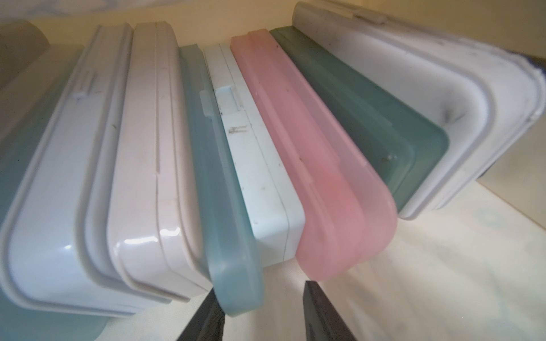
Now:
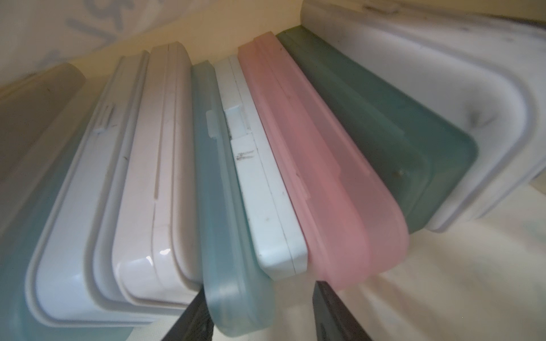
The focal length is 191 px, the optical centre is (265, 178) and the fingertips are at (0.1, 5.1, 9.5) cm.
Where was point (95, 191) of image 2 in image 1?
[82, 156]
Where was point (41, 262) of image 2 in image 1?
[14, 231]
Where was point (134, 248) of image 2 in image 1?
[136, 221]
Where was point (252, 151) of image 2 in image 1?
[245, 126]
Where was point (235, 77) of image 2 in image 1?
[226, 62]
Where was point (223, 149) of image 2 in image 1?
[219, 124]
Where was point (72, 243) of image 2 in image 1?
[58, 210]
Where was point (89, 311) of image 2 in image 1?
[78, 288]
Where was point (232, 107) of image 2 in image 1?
[223, 86]
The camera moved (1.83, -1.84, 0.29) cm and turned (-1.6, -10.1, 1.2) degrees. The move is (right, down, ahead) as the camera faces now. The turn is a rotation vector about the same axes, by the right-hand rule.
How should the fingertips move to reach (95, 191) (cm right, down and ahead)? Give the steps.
In image 1: (82, 156)
Lens distortion: small
Corrected for the turn = (82, 156) rotated by (1.6, 10.1, -1.2) degrees = (137, 157)
Disparity in x = 137 - 95 = 42 px
Pixels from centre = 137 - 265 = -128 px
Depth = (focal length × move right - pixels from centre × move ahead) / disparity = (191 × 1.83 - (-128) × 0.29) / 42 = (349.53 - (-37.12)) / 42 = 386.65 / 42 = 9.2 cm
Right of the camera = (x - centre x) × depth / focal length = (95 - 265) × 9.2 / 191 = -8.2 cm
Down from the camera = (y - centre y) × depth / focal length = (191 - 178) × 9.2 / 191 = 0.6 cm
Offset = (right, down, depth) - fingertips = (-8.2, 0.6, 9.2) - (0.1, 5.1, 9.5) = (-8.3, -4.5, -0.3) cm
If I closed now, would that point be between the fingertips? no
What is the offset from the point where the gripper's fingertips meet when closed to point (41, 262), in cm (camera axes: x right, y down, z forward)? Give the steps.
In image 1: (14, 231)
Lens distortion: small
Corrected for the turn = (14, 231) rotated by (1.6, 10.1, -1.2) degrees = (91, 220)
Disparity in x = 91 - 41 = 50 px
Pixels from centre = 91 - 265 = -174 px
Depth = (focal length × move right - pixels from centre × move ahead) / disparity = (191 × 1.83 - (-174) × 0.29) / 50 = (349.53 - (-50.46)) / 50 = 399.99 / 50 = 8.0 cm
Right of the camera ≈ -9.4 cm
Down from the camera ≈ 3.3 cm
Offset = (right, down, depth) - fingertips = (-9.4, 3.3, 8.0) - (0.1, 5.1, 9.5) = (-9.5, -1.8, -1.5) cm
If I closed now, would that point be between the fingertips? no
